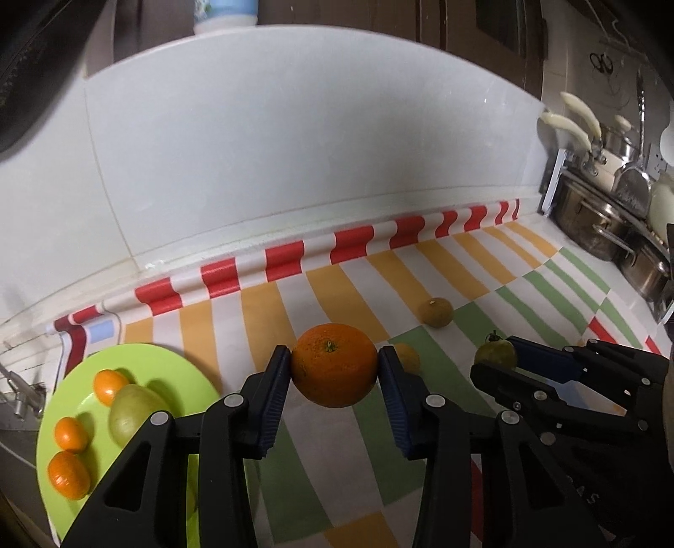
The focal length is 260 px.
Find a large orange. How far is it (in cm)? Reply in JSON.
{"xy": [334, 364], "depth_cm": 10.5}
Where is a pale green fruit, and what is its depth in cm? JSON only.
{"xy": [130, 411], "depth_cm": 10.5}
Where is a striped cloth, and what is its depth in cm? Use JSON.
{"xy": [476, 261], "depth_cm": 28.9}
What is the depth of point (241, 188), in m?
0.21
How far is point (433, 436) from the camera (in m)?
0.07
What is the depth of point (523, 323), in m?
0.21
